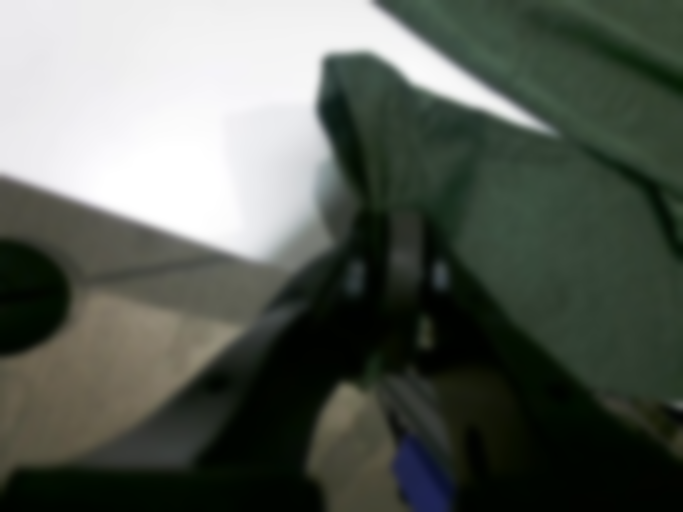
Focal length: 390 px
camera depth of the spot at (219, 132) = 15.1 cm.
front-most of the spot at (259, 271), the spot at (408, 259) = The spot at (408, 259).
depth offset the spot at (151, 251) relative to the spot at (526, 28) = 60.4 cm.
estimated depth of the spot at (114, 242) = 77.1 cm.
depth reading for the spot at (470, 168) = 16.9 cm.
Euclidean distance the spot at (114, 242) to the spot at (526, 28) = 77.8 cm.
